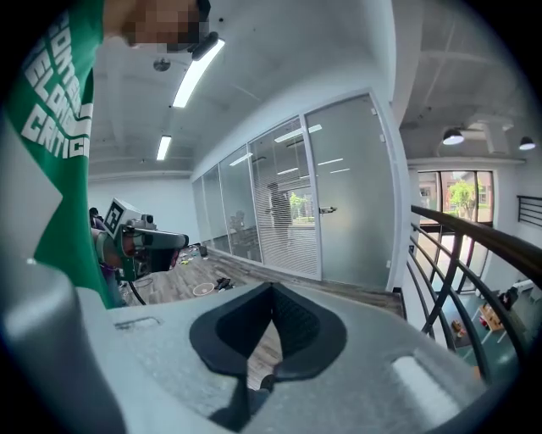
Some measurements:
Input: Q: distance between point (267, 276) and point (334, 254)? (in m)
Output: 1.100 m.
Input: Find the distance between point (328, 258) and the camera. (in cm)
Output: 153.1 cm.
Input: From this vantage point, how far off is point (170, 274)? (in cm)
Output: 216.7 cm.
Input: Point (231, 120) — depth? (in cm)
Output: 225.3 cm.
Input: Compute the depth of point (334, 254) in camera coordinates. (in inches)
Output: 57.9 in.
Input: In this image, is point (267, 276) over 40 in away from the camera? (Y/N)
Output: Y.
